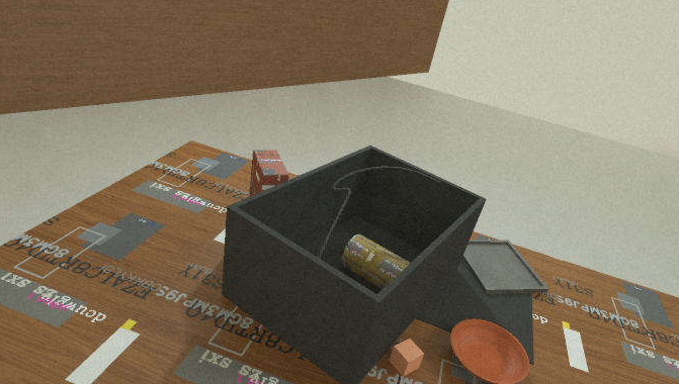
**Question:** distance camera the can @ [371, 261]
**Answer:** 29.8 inches

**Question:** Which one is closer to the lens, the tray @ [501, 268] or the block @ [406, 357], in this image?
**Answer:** the block

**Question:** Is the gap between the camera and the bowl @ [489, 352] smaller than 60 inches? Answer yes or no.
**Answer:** yes

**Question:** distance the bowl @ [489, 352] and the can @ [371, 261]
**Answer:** 9.5 inches

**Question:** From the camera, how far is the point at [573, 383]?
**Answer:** 26.5 inches

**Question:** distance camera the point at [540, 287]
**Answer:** 33.8 inches

